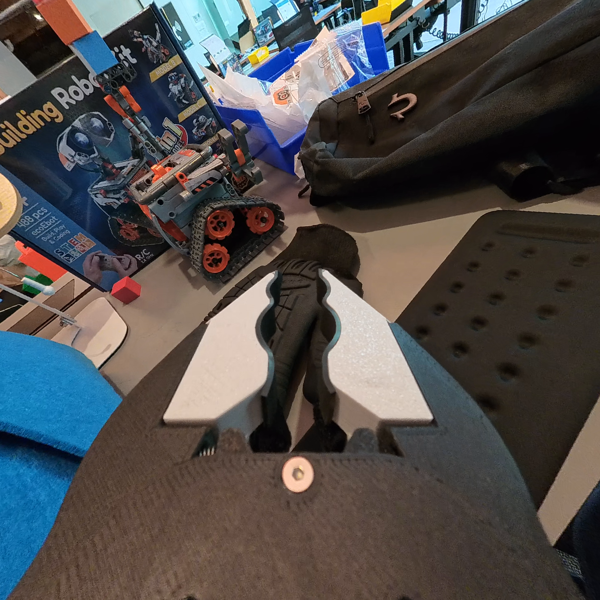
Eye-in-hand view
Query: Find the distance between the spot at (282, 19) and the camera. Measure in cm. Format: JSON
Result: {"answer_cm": 368.8}
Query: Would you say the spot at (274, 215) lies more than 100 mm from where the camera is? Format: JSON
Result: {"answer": true}
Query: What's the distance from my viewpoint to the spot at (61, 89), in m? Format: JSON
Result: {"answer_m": 0.288}
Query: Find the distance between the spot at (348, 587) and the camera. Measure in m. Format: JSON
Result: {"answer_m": 0.037}
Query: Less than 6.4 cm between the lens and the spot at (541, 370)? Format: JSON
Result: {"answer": false}
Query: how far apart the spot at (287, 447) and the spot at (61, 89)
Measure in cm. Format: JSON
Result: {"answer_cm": 44.8}
